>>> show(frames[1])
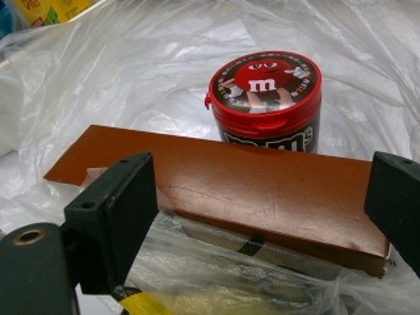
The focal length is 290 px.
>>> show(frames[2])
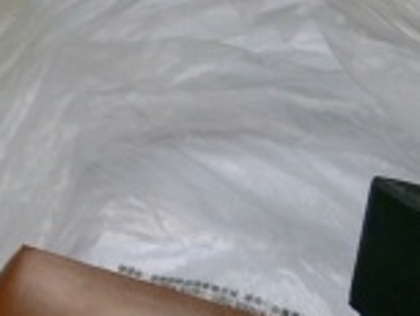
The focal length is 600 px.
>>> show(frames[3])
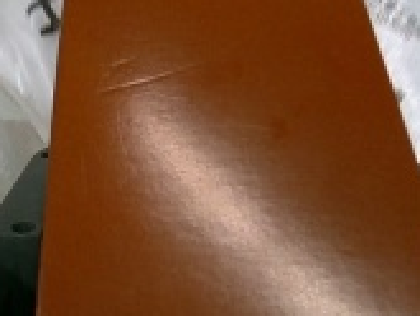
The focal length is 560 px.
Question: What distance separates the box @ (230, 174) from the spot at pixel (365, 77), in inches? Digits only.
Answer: 1.1

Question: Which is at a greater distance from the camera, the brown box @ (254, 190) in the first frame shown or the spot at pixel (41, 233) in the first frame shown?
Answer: brown box @ (254, 190) in the first frame shown

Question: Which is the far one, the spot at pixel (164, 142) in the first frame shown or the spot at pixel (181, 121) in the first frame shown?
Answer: spot at pixel (181, 121) in the first frame shown

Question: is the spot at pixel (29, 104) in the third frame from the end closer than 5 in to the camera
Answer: No

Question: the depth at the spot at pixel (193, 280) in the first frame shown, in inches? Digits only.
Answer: 5.0

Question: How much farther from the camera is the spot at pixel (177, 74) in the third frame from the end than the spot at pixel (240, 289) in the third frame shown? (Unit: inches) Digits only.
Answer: 8.5

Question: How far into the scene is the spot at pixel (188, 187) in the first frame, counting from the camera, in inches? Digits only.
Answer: 5.7

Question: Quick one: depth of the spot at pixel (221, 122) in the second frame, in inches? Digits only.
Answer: 11.9

